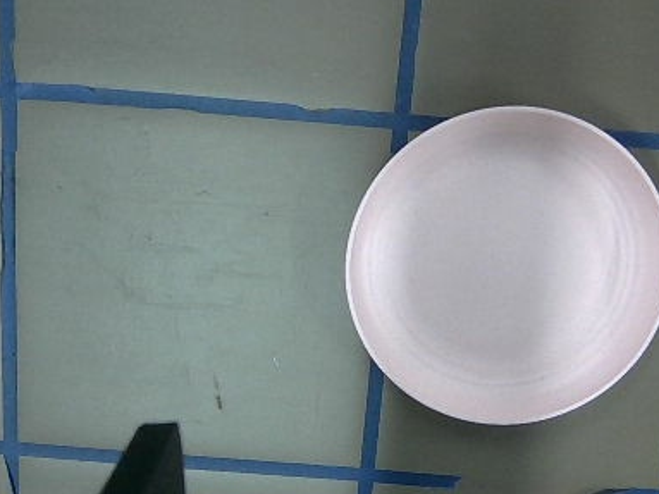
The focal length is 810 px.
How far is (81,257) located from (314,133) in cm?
16.7

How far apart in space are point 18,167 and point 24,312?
0.305ft

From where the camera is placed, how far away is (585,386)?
497mm

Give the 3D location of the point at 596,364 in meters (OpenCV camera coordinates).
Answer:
(0.168, 0.074, 0.500)

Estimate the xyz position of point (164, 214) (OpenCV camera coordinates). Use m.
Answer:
(-0.103, -0.020, 0.507)

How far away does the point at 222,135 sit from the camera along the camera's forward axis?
0.495 m

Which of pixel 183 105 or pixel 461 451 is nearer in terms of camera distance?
pixel 183 105

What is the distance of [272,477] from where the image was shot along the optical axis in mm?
545

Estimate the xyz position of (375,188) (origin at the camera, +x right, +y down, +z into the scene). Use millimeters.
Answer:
(27, -34, 472)

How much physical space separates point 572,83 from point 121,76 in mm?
271

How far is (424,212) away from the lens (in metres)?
0.494

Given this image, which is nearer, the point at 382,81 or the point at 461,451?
the point at 382,81

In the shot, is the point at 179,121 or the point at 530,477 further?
the point at 530,477

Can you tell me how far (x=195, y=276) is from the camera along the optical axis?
0.515 m

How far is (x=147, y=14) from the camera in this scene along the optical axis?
0.481 m

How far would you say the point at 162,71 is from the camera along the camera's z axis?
488 millimetres

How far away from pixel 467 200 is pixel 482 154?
1.18 inches

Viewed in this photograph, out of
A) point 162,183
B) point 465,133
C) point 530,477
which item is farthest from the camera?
point 530,477

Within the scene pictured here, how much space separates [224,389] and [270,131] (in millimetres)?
172

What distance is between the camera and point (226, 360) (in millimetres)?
527

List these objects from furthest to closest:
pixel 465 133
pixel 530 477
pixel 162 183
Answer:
pixel 530 477, pixel 162 183, pixel 465 133

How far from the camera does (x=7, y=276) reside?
20.46 inches

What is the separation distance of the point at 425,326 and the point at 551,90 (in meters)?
0.165
